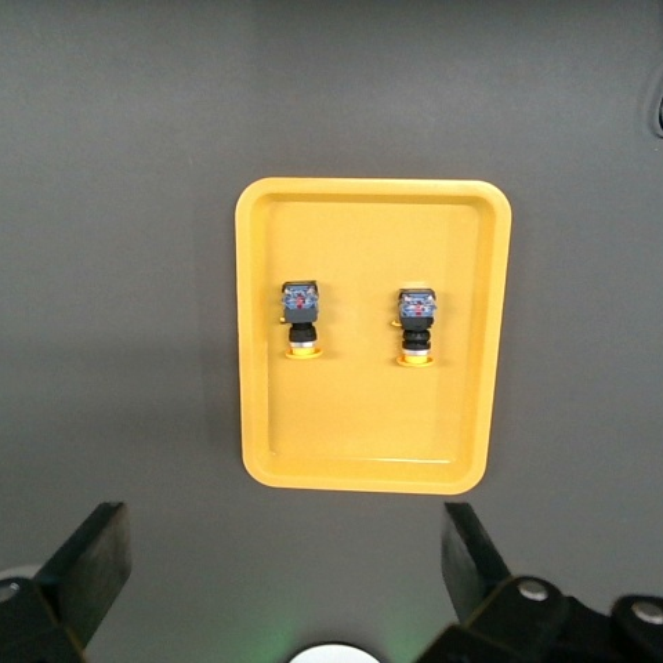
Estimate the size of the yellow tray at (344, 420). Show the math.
True size ≈ 33.2 cm
Opposite edges: (368, 489), (374, 180)
Size in the image = √((374 − 368)² + (489 − 180)²) = 309 px
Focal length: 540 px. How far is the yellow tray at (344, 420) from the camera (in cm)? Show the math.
Distance from the camera = focal length × true size ÷ size in the image = 540 × 33.2 ÷ 309 = 58.0 cm
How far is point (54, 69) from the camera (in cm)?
52.9
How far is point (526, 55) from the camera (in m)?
0.495
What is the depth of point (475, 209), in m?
0.531
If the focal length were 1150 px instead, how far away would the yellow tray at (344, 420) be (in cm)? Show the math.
Distance from the camera = focal length × true size ÷ size in the image = 1150 × 33.2 ÷ 309 = 123.6 cm
